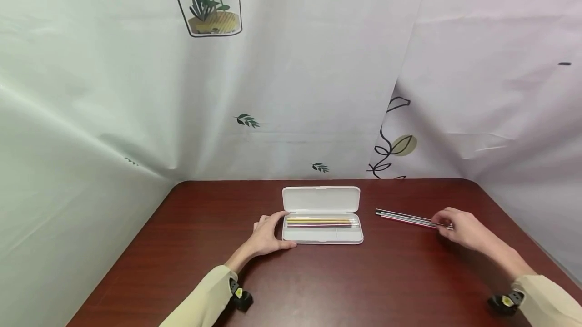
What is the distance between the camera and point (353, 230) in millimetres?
537

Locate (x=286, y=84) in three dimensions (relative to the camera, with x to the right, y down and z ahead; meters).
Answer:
(-0.020, -0.203, 0.480)

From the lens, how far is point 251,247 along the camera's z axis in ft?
1.487

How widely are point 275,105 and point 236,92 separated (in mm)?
98

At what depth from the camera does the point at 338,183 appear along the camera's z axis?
0.738 metres

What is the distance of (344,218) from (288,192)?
169 mm

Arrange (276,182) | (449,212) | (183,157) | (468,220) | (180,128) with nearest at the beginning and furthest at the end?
(468,220) < (449,212) < (180,128) < (183,157) < (276,182)

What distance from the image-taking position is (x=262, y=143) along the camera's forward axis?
60.7 centimetres

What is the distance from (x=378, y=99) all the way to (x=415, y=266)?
1.403 feet

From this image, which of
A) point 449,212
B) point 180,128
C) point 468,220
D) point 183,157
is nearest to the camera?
point 468,220

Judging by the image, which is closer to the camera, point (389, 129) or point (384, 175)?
point (389, 129)

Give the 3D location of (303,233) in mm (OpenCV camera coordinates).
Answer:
(20, 200, 544)

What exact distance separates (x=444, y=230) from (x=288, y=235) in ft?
1.190

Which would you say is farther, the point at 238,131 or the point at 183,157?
the point at 183,157

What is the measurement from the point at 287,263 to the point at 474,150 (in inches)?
22.30

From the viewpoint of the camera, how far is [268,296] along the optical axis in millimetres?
428

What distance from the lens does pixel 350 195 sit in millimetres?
552

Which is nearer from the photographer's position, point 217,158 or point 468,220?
point 468,220

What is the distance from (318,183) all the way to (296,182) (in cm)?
7.9

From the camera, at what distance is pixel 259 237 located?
1.575ft

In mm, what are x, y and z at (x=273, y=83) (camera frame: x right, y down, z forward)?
(-49, -205, 478)

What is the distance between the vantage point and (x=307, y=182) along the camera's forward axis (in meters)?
0.757

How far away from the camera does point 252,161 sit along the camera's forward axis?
66.3 cm
